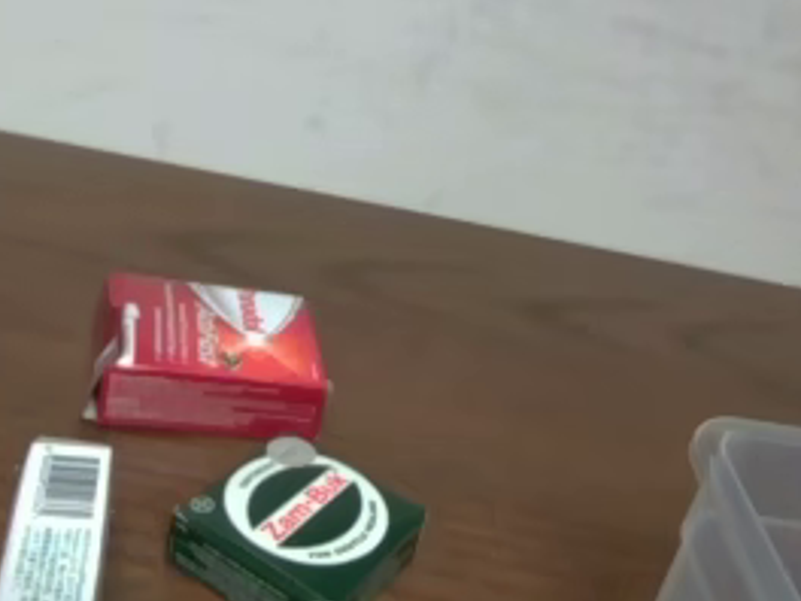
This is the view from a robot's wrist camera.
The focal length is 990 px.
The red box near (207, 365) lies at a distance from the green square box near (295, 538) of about 9 cm.
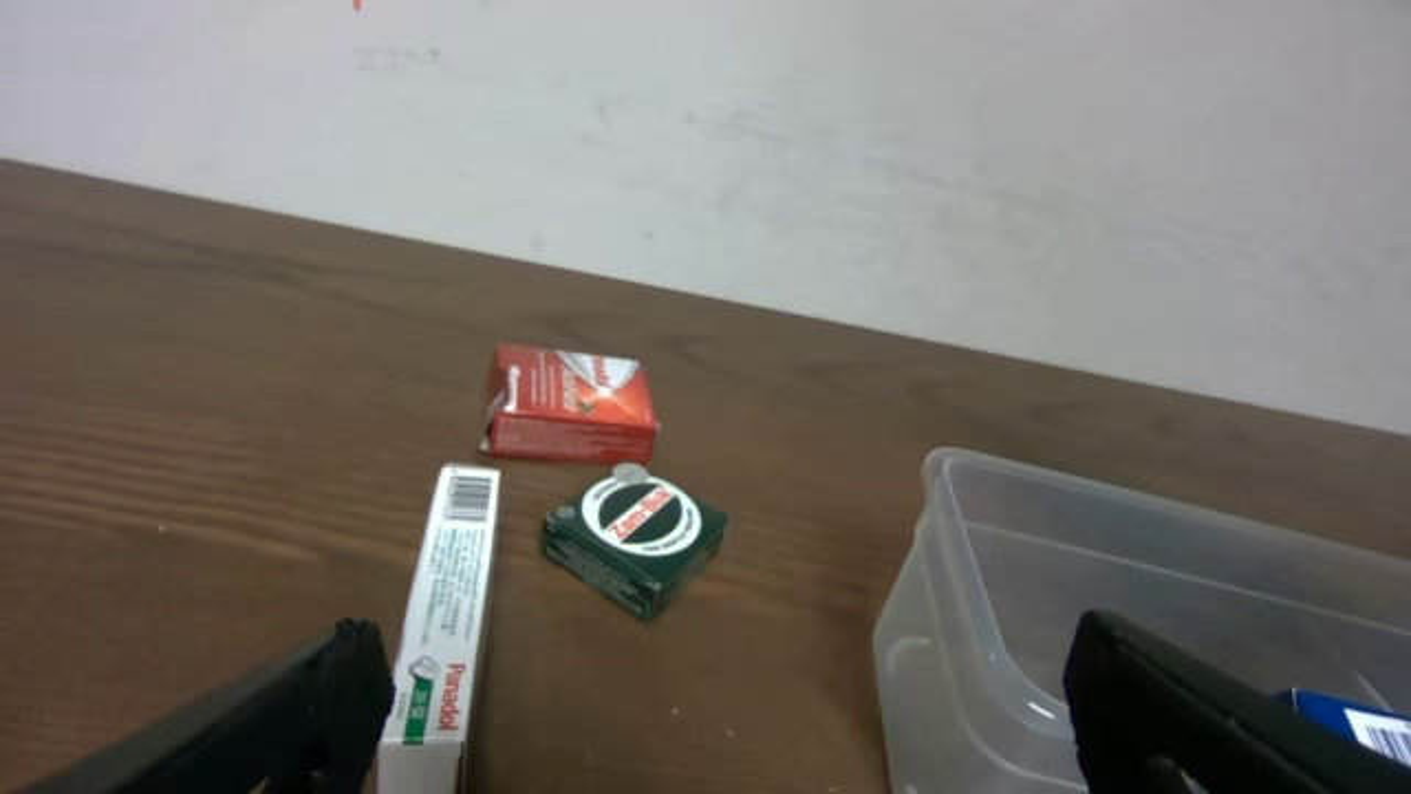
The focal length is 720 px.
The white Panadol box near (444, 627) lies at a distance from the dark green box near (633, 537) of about 11 cm.
